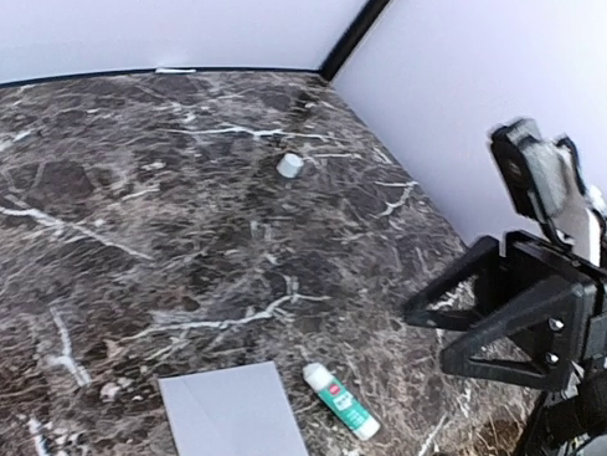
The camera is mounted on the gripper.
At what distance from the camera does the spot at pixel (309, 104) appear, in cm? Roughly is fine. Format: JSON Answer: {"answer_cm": 72}
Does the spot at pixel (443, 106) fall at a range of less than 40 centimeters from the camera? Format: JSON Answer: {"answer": false}
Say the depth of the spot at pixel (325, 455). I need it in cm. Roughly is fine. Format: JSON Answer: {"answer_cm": 34}
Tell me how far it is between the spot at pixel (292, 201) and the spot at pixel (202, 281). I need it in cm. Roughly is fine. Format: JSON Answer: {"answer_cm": 18}
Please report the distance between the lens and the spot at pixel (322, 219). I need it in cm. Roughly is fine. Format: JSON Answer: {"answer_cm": 54}
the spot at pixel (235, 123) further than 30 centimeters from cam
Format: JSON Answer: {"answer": true}
